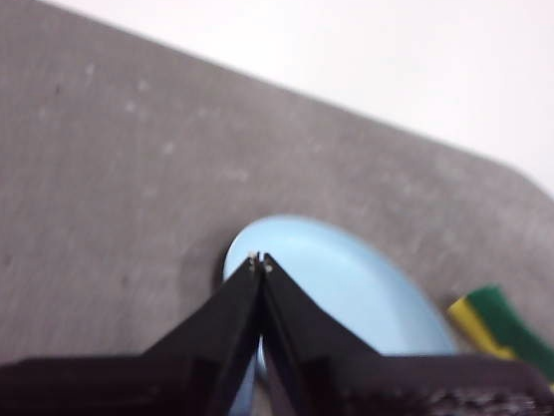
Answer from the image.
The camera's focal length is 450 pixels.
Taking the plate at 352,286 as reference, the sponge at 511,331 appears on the right side in the photo.
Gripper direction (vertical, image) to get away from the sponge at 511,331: up.
